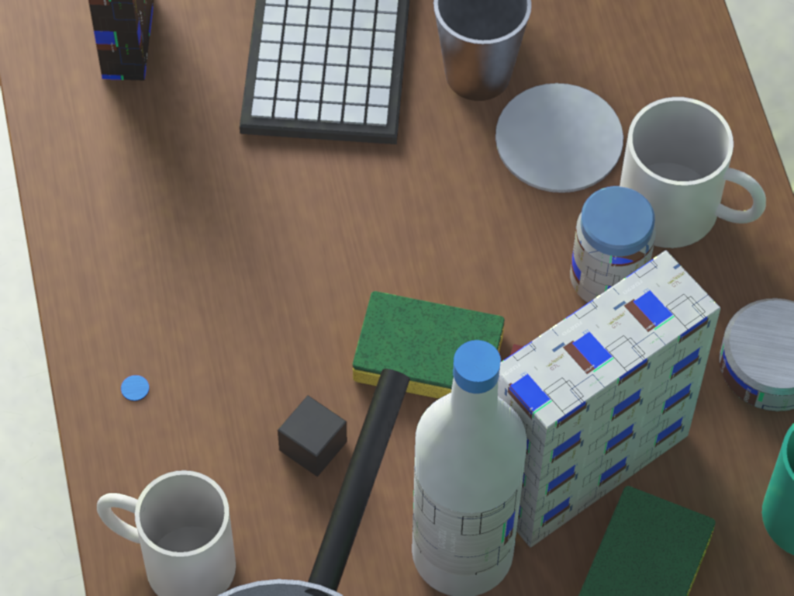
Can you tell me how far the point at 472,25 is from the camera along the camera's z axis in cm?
199.2

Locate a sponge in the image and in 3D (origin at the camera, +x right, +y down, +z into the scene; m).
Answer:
(419, 341), at (0.017, 0.033, 1.849)

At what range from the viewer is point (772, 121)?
306.6 cm

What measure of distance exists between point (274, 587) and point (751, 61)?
63.62 inches

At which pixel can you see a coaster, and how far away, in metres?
(559, 137), 1.970 metres

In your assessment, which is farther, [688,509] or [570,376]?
[688,509]

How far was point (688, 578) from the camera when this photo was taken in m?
1.747

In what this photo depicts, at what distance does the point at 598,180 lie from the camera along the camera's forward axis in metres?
1.951

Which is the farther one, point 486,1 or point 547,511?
point 486,1

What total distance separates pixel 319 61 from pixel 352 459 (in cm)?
42.1

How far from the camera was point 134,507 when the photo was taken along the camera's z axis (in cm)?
171.7

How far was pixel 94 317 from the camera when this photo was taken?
1.888 m

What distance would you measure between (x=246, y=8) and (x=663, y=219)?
41.3cm

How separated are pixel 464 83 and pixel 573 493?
390 millimetres

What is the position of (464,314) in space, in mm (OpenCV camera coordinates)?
(53, 13, 1861)

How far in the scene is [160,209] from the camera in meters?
1.937

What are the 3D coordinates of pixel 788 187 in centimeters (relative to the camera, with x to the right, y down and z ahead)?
(32.0, -9.0, 195.2)

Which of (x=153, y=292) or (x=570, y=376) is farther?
(x=153, y=292)

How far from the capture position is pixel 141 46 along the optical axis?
1.969 m
